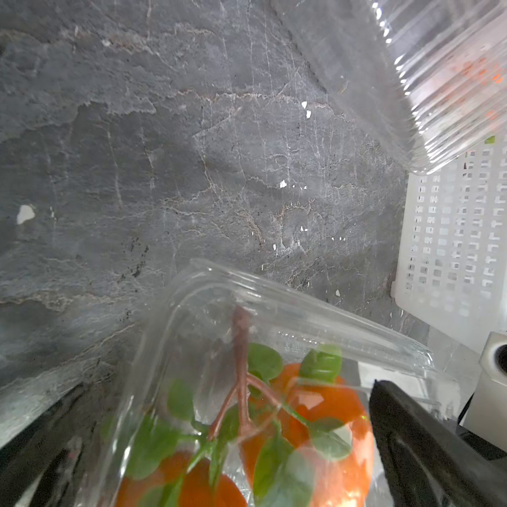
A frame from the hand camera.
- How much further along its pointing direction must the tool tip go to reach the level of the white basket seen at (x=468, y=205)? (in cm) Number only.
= 20.4
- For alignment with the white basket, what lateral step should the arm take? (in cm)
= 23.2 to the right
